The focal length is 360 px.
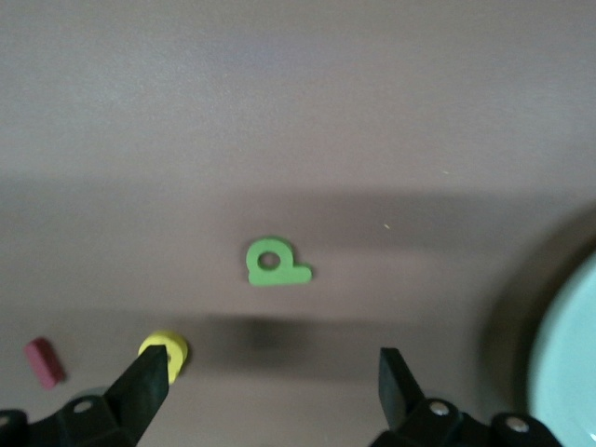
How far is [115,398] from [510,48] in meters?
0.219

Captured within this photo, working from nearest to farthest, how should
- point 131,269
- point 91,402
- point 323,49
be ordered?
point 91,402 → point 323,49 → point 131,269

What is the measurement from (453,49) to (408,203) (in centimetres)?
7.6

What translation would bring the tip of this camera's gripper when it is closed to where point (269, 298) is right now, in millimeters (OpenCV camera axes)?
(-6, -20, 31)

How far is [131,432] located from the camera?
117 mm

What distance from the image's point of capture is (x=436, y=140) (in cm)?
17.9

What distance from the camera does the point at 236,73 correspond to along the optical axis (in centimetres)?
17.4

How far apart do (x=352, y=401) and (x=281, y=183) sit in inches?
5.16

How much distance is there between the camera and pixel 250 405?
8.17 inches

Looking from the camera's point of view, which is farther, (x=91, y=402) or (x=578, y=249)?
(x=578, y=249)

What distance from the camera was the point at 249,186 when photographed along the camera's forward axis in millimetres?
184

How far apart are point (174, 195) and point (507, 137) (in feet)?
0.559

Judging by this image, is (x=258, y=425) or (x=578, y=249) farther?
(x=258, y=425)

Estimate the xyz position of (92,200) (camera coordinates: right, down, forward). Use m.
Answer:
(-0.108, -0.013, 0.186)

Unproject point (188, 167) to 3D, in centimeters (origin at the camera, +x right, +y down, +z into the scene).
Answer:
(-5.7, -2.9, 18.2)

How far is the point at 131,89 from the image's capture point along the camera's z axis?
6.90 inches

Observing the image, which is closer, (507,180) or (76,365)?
(507,180)

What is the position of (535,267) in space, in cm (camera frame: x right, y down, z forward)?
(12.5, 2.3, 19.0)

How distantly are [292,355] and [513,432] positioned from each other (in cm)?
12.5

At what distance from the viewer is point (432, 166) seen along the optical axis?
18.2 cm

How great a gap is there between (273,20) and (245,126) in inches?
1.99

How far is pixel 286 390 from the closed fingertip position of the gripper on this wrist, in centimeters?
5.5

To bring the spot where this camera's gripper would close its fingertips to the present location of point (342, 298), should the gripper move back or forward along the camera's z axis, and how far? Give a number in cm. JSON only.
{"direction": "forward", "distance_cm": 3.1}

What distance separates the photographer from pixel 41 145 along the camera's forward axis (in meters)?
0.180

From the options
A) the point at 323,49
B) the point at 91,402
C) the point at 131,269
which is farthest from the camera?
the point at 131,269

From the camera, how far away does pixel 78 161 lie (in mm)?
182

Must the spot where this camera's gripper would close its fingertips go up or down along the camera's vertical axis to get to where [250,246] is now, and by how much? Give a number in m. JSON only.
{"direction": "up", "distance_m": 0.049}
